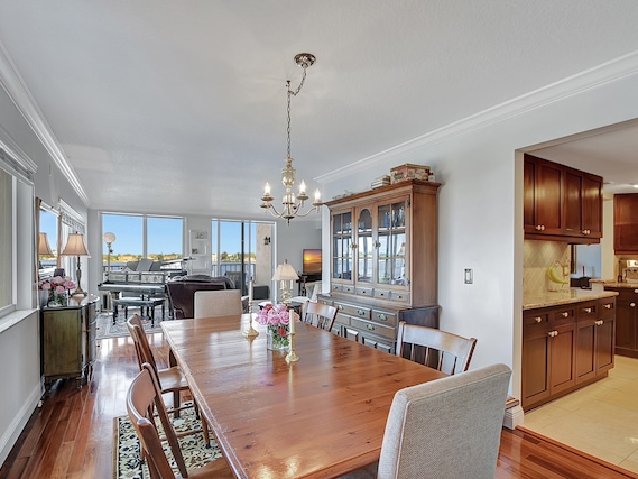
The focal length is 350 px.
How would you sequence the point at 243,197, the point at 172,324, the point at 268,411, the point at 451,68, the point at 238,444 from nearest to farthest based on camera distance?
the point at 238,444, the point at 268,411, the point at 451,68, the point at 172,324, the point at 243,197

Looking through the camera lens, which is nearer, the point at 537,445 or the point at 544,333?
the point at 537,445

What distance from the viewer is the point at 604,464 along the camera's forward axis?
7.29ft

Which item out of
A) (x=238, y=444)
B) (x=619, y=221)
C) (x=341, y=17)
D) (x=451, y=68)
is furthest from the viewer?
(x=619, y=221)

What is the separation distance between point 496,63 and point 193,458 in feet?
10.3

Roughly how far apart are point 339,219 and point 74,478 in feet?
10.7

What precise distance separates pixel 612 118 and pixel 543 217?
1224 mm

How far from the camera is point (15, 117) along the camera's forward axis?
7.89 ft

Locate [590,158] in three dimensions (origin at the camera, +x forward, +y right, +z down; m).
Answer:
(3.50, 2.68, -0.80)

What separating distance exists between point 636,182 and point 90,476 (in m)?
6.28

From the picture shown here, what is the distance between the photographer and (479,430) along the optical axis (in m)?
1.02

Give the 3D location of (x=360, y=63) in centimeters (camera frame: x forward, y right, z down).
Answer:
(208, 25, -106)

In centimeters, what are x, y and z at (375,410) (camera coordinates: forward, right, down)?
(126, 20, 62)

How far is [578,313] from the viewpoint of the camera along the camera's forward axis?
10.8ft

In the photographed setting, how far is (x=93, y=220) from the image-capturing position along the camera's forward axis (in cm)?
779

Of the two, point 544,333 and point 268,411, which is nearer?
point 268,411

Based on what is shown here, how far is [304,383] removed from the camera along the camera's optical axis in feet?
4.92

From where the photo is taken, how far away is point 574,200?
359cm

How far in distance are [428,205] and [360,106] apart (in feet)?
3.85

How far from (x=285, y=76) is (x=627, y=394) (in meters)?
4.19

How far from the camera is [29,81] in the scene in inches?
88.4

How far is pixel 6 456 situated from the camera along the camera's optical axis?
2.16 metres

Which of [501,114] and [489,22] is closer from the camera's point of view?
[489,22]
